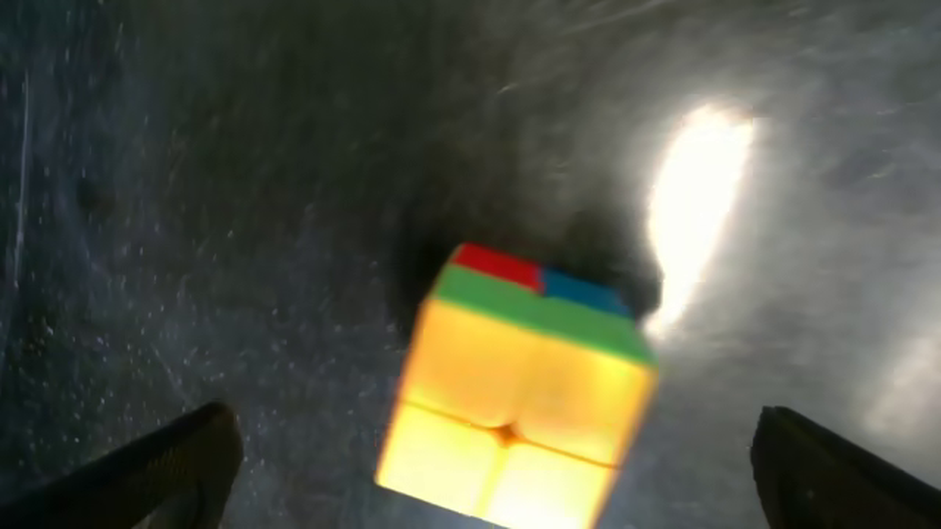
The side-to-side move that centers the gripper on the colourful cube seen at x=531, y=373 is 1.3 centimetres to the right.
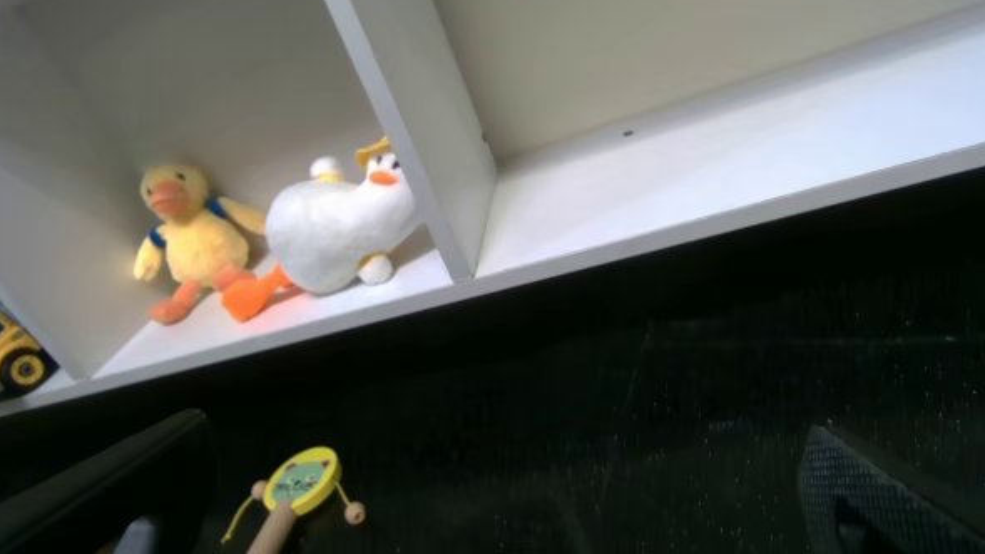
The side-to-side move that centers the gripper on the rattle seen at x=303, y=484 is 11.1 centimetres to the left.
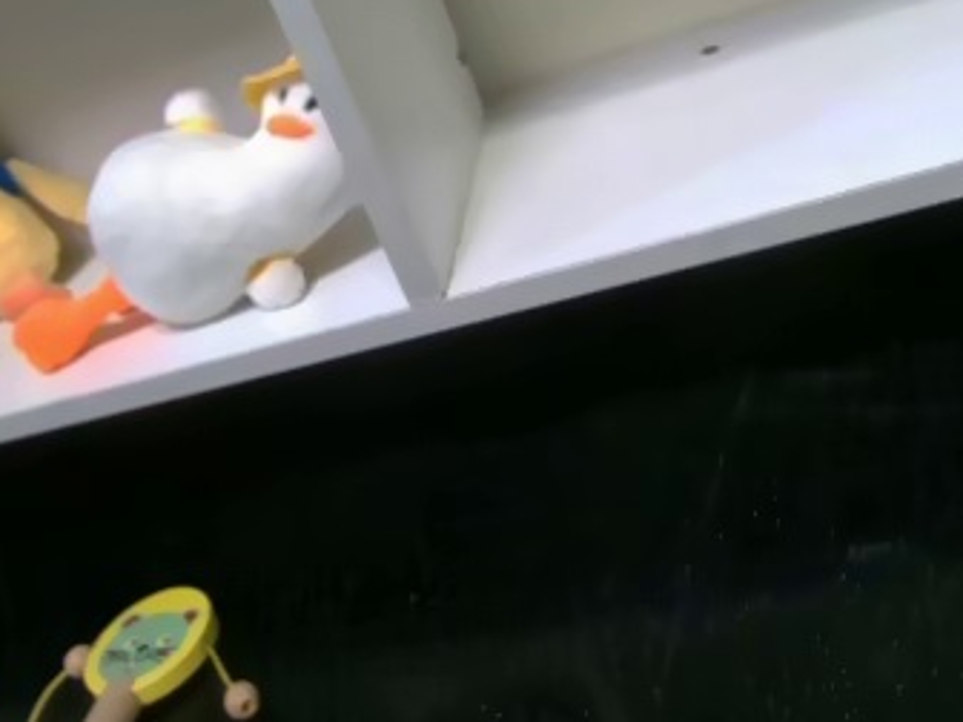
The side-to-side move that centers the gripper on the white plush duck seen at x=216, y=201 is 9.0 centimetres to the left.
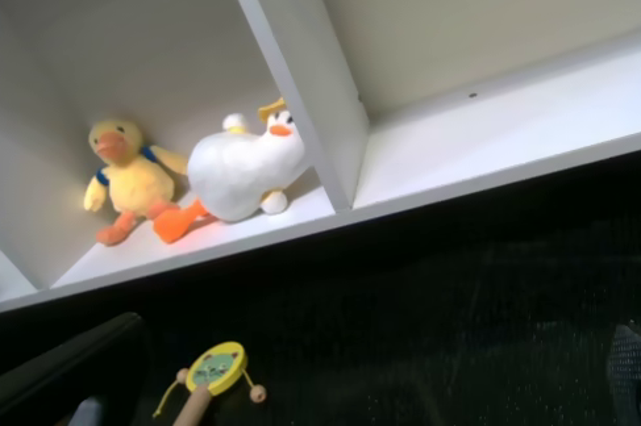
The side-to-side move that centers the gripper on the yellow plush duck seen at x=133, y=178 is 23.6 centimetres to the left.
